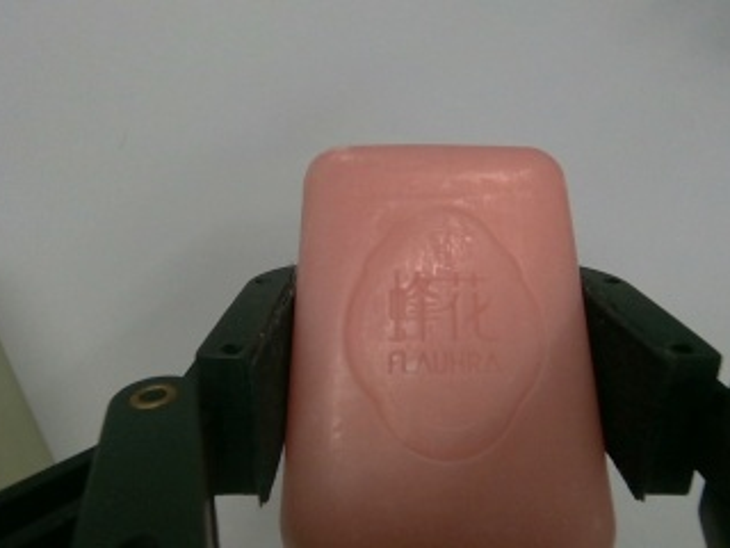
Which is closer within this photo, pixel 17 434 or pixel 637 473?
pixel 637 473

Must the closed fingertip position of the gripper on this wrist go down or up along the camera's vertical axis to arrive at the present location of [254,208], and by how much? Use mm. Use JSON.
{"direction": "up", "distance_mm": 32}

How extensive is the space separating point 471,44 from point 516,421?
20.6 centimetres

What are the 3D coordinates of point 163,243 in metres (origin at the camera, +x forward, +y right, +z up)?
(0.183, -0.074, 0.011)

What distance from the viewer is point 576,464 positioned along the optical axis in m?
0.07

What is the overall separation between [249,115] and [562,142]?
0.431 feet

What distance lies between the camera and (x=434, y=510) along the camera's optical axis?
0.07 m

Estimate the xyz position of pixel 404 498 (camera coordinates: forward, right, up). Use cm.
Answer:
(6.6, 0.5, -3.0)

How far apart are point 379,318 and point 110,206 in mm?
156

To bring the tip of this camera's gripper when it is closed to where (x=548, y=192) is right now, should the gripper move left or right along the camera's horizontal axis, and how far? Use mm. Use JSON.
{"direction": "right", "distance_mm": 18}

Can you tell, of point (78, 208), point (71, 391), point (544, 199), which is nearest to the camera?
point (544, 199)

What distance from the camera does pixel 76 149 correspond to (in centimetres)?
20.1

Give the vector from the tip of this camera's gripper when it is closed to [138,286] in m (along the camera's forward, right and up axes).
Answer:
(0.063, -0.092, 0.003)

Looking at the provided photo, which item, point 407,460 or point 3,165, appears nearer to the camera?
point 407,460

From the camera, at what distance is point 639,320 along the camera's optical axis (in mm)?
72

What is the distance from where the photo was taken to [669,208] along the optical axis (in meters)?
0.19

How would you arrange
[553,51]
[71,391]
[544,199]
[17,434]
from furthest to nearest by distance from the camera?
1. [553,51]
2. [71,391]
3. [17,434]
4. [544,199]

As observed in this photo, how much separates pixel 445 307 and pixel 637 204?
0.15m

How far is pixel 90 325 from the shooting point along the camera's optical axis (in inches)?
6.68

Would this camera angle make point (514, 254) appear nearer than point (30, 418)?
Yes

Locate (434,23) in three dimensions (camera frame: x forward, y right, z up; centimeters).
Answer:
(23.4, 3.3, 11.9)

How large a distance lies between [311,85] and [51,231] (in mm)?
118

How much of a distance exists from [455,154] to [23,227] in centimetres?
17.5

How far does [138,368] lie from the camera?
0.16 metres

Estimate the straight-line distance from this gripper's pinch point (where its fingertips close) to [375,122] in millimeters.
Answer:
119

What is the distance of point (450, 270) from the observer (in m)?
0.07

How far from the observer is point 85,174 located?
0.642ft
